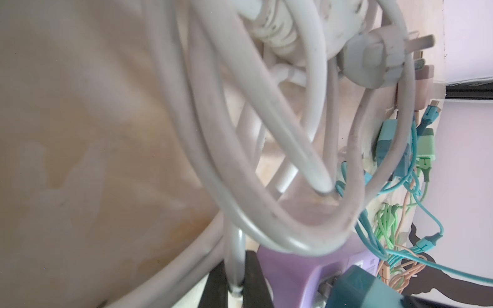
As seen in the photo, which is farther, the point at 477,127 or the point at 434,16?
the point at 477,127

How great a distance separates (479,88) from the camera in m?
0.636

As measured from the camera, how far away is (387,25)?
0.118 meters

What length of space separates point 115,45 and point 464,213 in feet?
2.878

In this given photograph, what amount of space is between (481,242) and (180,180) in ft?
2.797

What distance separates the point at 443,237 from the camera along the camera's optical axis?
0.644 m

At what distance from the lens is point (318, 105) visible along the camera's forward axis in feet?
0.245

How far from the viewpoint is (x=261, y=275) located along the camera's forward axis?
78mm

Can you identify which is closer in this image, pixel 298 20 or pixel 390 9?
pixel 298 20

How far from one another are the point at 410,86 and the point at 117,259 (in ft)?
0.507

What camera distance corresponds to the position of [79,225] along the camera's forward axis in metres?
0.056

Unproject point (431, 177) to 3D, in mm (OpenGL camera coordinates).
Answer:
(565, -67, -684)

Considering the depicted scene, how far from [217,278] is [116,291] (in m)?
0.032

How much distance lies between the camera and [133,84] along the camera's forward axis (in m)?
0.058

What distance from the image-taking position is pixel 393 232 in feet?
1.114

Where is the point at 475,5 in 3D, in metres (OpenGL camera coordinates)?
(0.431, 0.262, -0.413)

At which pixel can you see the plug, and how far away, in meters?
[361,305], 0.099 meters

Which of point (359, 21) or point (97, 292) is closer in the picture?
point (97, 292)
